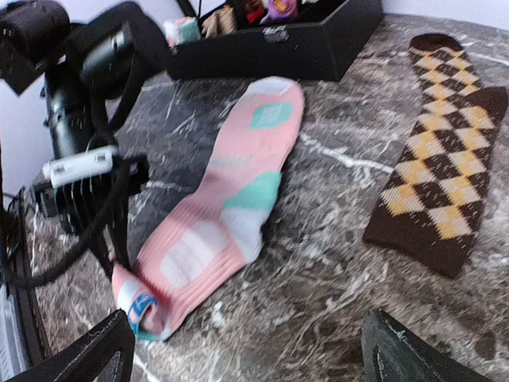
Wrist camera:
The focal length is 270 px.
[request] How do I get my jaws over to the brown checked sock at (437, 175)? Need all three directions. Give it in m. Return JSON. Positive means right and up and forward.
[reply] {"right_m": 0.141, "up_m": 0.026, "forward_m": 0.095}
[request] The pink sock at (238, 183) is how far from the camera? Give it in m. Return JSON.
[reply] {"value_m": 0.237}
[request] My fingers vs the pink sock at (238, 183): how far apart, left to right? Give it in m. Return JSON. Positive means right.
[reply] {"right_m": -0.008}
